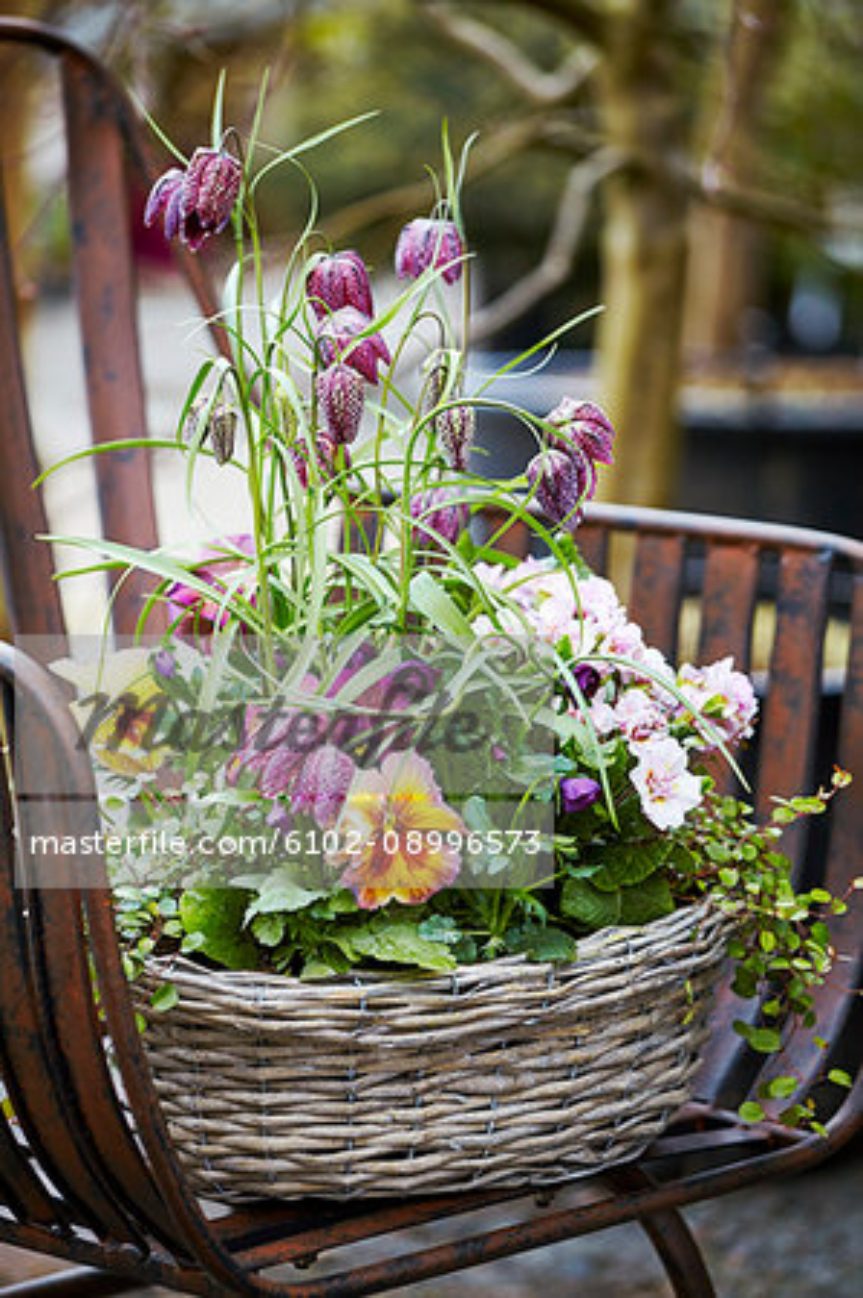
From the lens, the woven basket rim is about 1.3 m away.
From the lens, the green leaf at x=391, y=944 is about 1.3 m away.
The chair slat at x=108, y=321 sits 1.8 m from the camera.
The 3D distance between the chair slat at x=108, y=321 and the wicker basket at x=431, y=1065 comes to 0.7 m.
